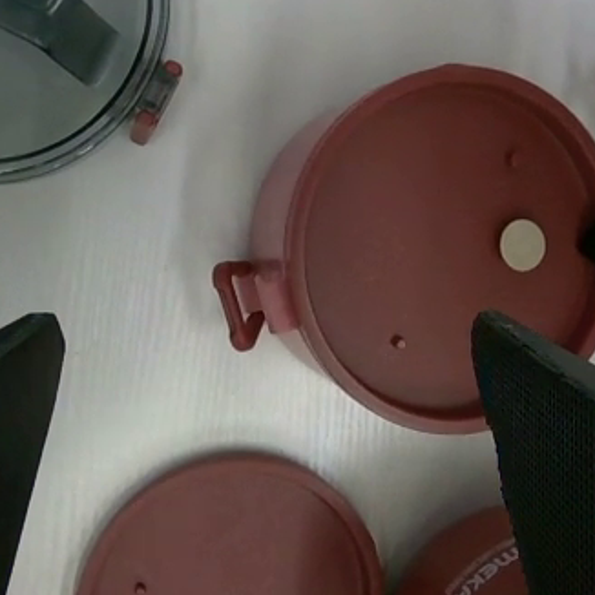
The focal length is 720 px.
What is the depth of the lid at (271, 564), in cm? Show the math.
Physical span ≈ 13.8 cm
Edges: (86, 564), (378, 564)
Span in pixels = 378 - 86 = 292 px
Depth = focal length × physical span / span in pixels = 720 × 13.8 / 292 = 34.0 cm
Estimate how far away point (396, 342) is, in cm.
28.5
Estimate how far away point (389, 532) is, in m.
0.354
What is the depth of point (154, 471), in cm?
32.8
